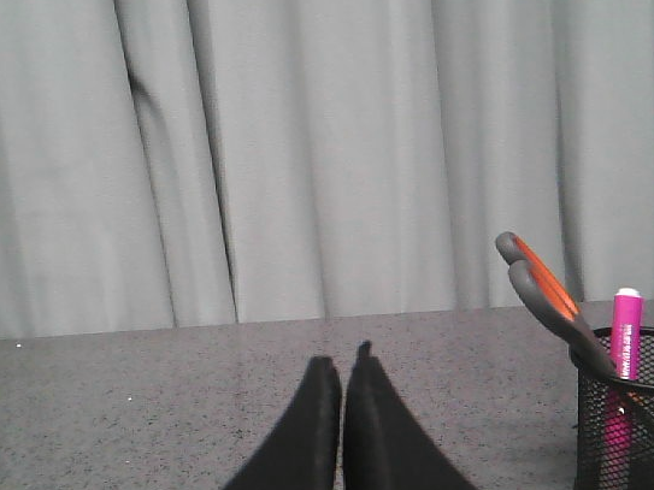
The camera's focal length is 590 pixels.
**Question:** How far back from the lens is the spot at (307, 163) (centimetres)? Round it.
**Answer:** about 70 centimetres

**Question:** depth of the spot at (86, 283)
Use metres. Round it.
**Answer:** about 0.71 metres

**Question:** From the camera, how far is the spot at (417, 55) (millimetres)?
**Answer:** about 643 millimetres

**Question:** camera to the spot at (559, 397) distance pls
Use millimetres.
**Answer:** about 492 millimetres

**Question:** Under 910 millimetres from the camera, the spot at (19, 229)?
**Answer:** yes

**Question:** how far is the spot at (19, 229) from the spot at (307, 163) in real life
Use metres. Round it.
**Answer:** about 0.34 metres

